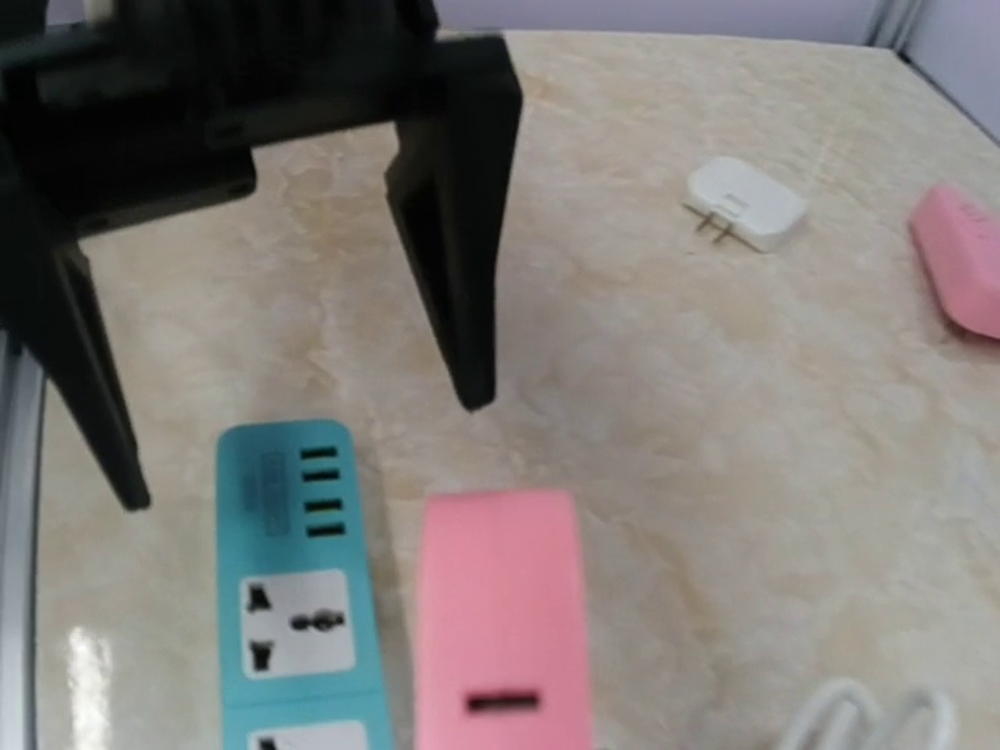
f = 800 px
With respect to the picture, does the white adapter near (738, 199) head down or up to reach the pink plug block near (502, 628)?
down

Relative to the pink plug block near (502, 628), is the white adapter on the left or the right in the image?
right

does moving the white adapter to the pink plug block near (502, 628) mean bringing it closer to the camera or farther from the camera?
closer

Is the white adapter narrow enough to fit between fingers with a 20 cm opening?
yep

